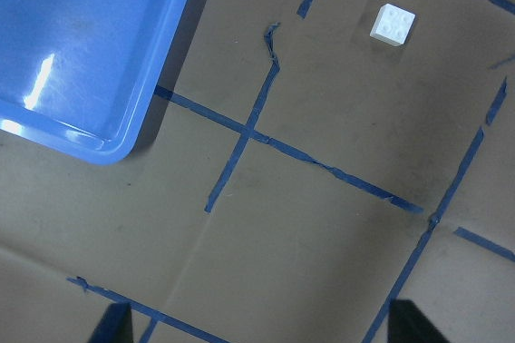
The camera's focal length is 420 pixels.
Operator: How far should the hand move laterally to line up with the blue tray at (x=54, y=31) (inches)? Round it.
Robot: Left by 8 inches.
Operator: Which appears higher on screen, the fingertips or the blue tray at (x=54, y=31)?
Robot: The blue tray at (x=54, y=31).
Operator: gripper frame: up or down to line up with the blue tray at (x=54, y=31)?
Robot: Up.
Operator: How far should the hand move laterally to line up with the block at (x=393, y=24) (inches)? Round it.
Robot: Right by 6 inches.
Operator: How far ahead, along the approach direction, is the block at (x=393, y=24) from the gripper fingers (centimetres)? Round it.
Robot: 29 centimetres.
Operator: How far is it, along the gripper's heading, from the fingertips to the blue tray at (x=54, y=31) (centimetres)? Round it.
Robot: 31 centimetres.
